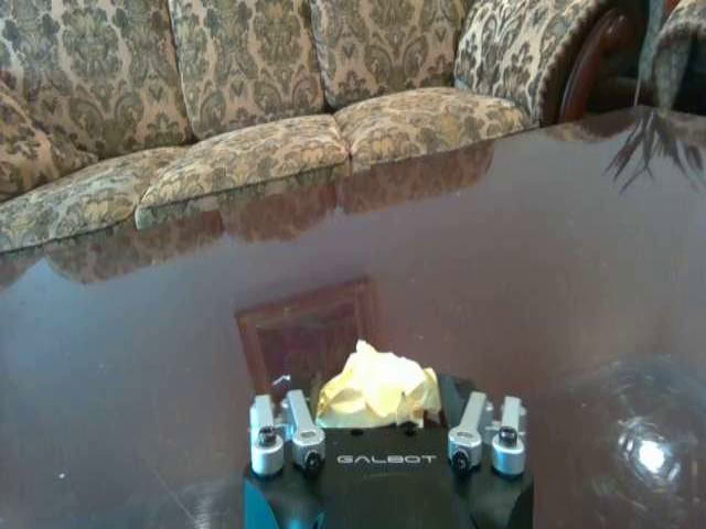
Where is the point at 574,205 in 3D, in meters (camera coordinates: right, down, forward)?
(0.248, -0.055, 0.406)

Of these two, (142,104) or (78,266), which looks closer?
(78,266)

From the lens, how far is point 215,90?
1.323m

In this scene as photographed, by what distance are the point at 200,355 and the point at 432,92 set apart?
1146 millimetres

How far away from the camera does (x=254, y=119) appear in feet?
4.422

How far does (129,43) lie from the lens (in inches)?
49.83

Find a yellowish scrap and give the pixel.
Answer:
[376,393]

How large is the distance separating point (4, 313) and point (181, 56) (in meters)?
1.107

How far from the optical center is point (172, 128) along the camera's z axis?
1.322 meters

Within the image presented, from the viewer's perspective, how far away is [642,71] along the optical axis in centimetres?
97.6

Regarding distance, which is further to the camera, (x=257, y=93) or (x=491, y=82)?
(x=257, y=93)

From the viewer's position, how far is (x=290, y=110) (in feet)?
4.450

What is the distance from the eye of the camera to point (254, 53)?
132.0cm

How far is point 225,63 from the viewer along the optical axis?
1.315 metres

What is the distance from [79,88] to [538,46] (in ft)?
4.921

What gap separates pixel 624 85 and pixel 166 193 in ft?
4.095

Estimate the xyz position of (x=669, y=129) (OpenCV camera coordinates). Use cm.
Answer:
(46.1, -15.5, 52.5)

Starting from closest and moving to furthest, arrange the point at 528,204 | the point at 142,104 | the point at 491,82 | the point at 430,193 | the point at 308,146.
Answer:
the point at 528,204 < the point at 430,193 < the point at 308,146 < the point at 491,82 < the point at 142,104
